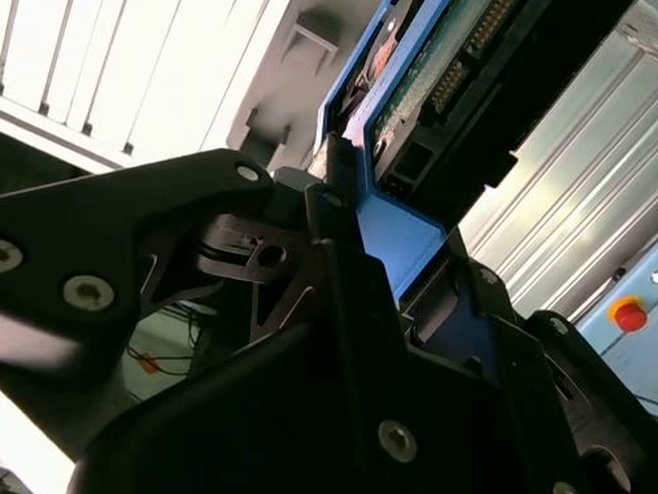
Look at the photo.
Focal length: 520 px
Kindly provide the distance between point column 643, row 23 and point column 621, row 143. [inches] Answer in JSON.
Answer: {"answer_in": 7.3}
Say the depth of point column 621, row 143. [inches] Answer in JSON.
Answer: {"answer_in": 18.5}
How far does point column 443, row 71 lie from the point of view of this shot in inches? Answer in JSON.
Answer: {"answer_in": 4.7}
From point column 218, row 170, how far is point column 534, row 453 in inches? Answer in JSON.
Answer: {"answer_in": 3.0}
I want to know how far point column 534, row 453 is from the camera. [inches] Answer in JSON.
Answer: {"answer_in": 3.1}
